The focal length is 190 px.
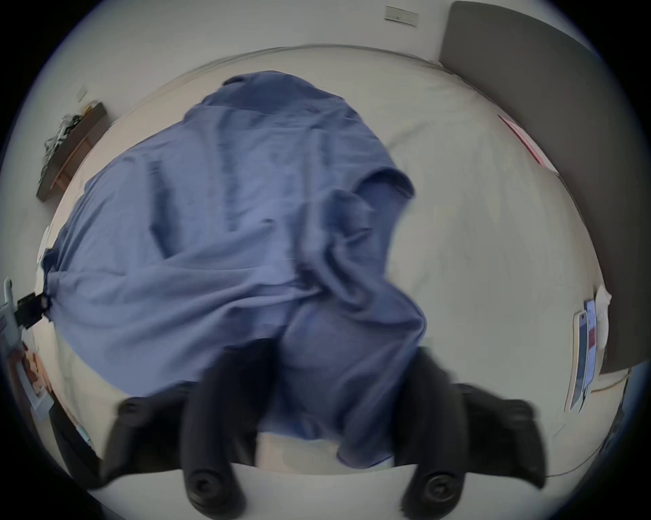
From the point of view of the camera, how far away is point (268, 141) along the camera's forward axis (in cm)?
17.3

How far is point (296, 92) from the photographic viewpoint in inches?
7.40

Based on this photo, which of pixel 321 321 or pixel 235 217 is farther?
pixel 235 217

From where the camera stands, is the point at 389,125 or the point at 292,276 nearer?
the point at 292,276

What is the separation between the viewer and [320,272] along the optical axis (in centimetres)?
11.4

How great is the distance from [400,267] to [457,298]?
5.3 cm

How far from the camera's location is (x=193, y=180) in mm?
151

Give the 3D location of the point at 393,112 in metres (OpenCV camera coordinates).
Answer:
(0.098, -0.212, 0.211)

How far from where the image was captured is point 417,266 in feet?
0.42

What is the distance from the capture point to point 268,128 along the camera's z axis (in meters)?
0.18

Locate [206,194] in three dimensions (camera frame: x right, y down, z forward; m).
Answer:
(-0.107, -0.059, 0.145)

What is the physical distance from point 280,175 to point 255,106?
14.2cm

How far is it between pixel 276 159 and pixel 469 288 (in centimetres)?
20.0

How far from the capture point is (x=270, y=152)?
0.17m

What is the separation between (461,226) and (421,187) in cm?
5.1

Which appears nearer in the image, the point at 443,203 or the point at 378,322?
the point at 378,322

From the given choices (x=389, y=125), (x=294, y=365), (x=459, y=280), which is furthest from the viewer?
(x=389, y=125)

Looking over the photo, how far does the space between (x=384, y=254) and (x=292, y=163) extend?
11.1cm

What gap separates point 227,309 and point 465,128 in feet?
1.34

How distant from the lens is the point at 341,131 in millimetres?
177

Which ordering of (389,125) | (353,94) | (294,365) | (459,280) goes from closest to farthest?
(294,365)
(459,280)
(389,125)
(353,94)

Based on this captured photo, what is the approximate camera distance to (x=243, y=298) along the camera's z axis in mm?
112

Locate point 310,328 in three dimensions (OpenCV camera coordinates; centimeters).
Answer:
(-0.9, 4.0, 10.8)
